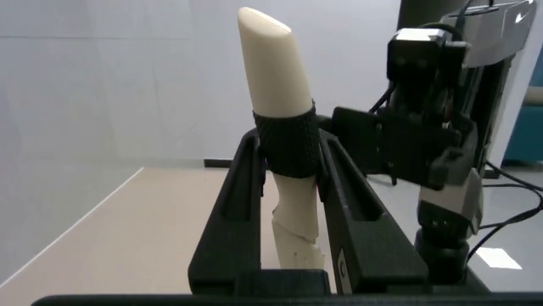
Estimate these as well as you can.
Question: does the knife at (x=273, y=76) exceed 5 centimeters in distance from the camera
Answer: Yes

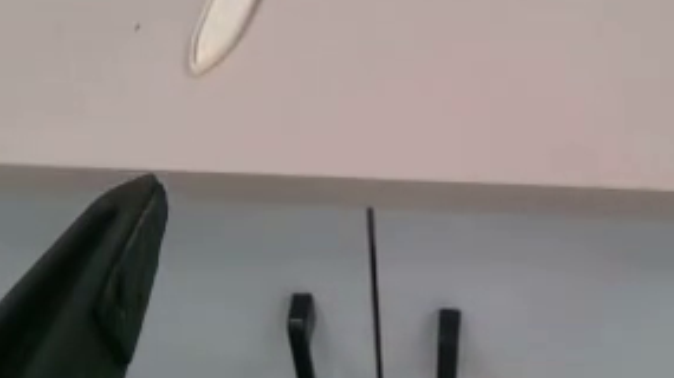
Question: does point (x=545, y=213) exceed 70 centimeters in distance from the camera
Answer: No

